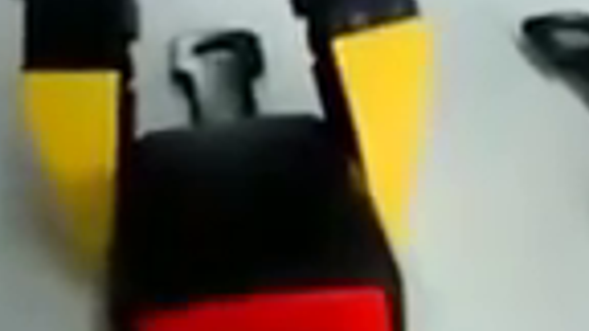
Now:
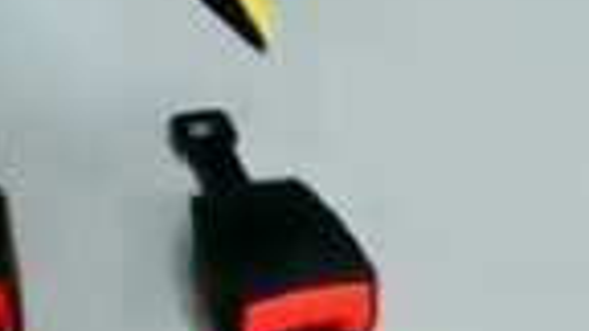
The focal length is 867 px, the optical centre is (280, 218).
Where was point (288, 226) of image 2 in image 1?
out of view
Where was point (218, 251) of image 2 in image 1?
out of view
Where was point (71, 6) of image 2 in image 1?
out of view
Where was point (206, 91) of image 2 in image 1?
out of view
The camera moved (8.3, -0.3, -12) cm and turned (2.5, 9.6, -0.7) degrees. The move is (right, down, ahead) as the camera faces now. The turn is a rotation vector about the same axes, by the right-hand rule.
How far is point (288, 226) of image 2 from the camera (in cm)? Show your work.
In image 1: out of view, so can't triangulate
Depth ≈ 28.9 cm
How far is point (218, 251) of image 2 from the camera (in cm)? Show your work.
In image 1: out of view, so can't triangulate
Depth ≈ 28.2 cm
